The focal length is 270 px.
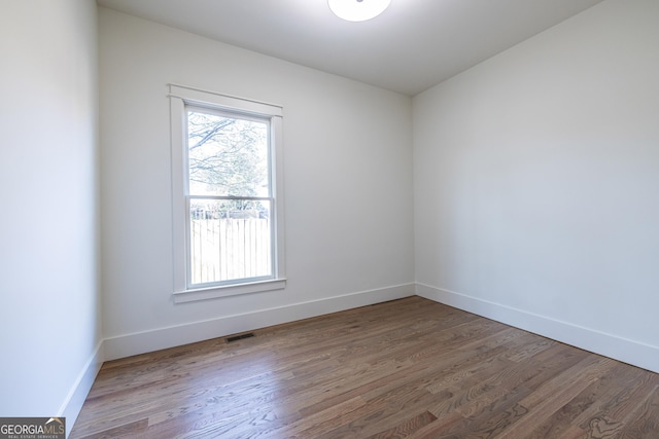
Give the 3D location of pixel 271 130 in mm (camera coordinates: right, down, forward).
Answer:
(-631, -972, 2928)

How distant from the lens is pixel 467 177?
325 cm

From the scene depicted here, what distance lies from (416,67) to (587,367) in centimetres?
325

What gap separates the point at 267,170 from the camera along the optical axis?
296cm

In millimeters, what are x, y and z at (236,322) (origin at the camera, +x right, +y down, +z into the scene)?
(-927, 1025, 2686)

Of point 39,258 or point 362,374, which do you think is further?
point 362,374

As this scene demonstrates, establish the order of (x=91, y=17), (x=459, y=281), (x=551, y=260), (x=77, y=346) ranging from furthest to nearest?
(x=459, y=281)
(x=551, y=260)
(x=91, y=17)
(x=77, y=346)

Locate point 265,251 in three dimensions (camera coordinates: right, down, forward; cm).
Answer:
(-70, 35, 295)

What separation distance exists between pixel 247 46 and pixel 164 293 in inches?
99.1

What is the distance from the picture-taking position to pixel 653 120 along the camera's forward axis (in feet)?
6.45

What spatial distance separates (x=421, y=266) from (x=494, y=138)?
1.88m

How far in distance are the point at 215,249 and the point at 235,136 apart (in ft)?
3.84

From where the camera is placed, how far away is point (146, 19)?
2338mm

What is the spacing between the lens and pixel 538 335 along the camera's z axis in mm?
2576

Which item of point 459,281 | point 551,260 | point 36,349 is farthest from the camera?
point 459,281

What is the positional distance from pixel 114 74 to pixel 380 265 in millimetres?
3383

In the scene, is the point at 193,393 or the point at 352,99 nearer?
the point at 193,393

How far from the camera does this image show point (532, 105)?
8.66 feet

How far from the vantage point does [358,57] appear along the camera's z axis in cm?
294

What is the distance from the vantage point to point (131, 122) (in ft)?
7.52

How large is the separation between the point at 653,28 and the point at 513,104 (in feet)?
3.19

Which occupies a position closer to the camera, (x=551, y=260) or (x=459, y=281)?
(x=551, y=260)

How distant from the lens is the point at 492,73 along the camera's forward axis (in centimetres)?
296
